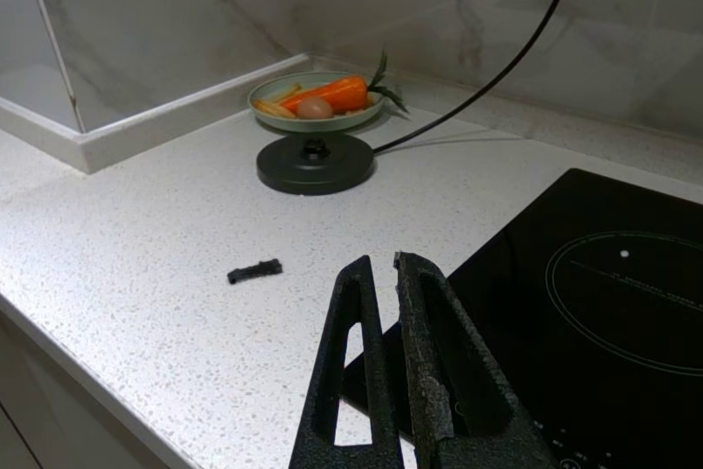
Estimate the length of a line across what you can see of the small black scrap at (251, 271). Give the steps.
Physical size ≈ 5.1 cm
Edges: (226, 277), (281, 265)
Size in the image = √((281 - 226)² + (277 - 265)²) = 56 px
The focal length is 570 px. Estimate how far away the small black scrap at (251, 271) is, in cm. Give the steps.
Depth = focal length × physical size / size in the image = 570 × 5.1 / 56 = 51.9 cm
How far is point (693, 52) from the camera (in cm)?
57.8
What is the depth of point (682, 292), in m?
0.47
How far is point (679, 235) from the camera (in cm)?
53.9
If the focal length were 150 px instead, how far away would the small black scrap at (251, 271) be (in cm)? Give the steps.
Depth = focal length × physical size / size in the image = 150 × 5.1 / 56 = 13.7 cm
